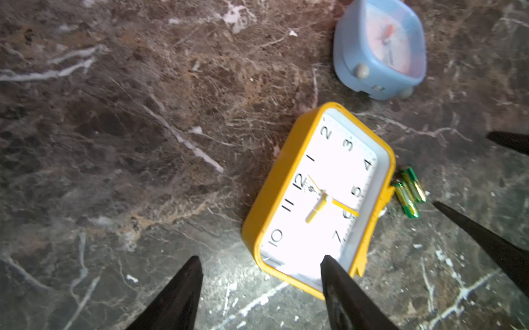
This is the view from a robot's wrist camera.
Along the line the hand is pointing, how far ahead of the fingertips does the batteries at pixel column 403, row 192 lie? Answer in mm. ~122 millimetres
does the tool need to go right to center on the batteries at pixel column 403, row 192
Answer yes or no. Yes
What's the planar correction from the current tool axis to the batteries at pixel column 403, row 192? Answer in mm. 175 millimetres to the right, then 46 millimetres down
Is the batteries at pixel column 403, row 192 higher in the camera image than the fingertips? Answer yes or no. Yes
